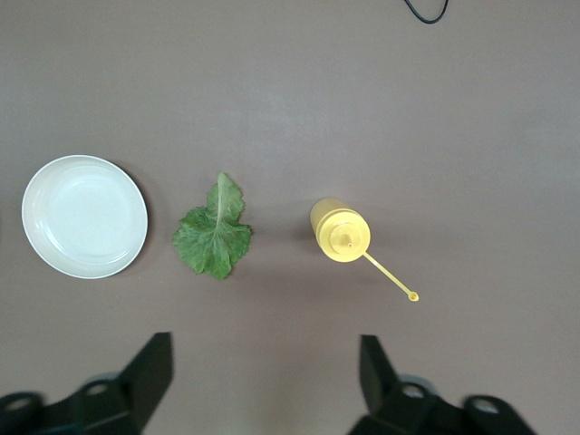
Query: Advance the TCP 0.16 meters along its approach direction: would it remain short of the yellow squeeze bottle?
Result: Yes.
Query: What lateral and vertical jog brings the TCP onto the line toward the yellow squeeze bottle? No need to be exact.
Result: 0.07 meters to the right / 0.02 meters up.
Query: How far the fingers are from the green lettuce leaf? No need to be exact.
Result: 0.42 meters.
